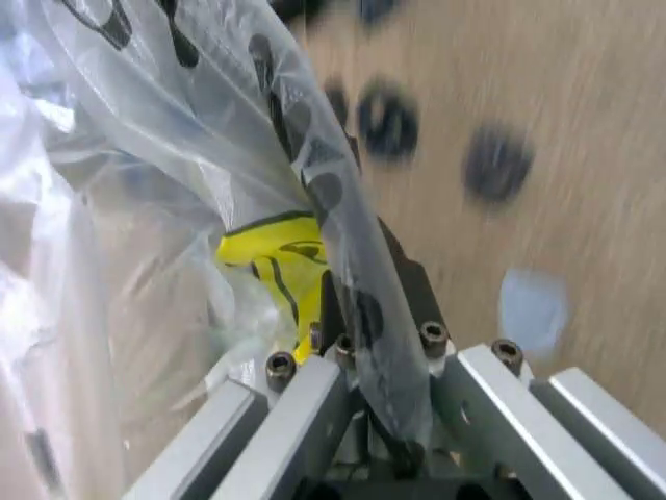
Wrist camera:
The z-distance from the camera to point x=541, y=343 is 28 cm.
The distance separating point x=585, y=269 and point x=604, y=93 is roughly 12 cm.
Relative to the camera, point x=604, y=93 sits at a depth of 30 cm.
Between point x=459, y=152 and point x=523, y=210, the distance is 8 cm.
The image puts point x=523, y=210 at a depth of 31 cm.
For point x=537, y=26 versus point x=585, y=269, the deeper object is point x=537, y=26.
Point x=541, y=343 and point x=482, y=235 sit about 9 cm from each other.
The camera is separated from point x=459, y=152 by 35 cm.
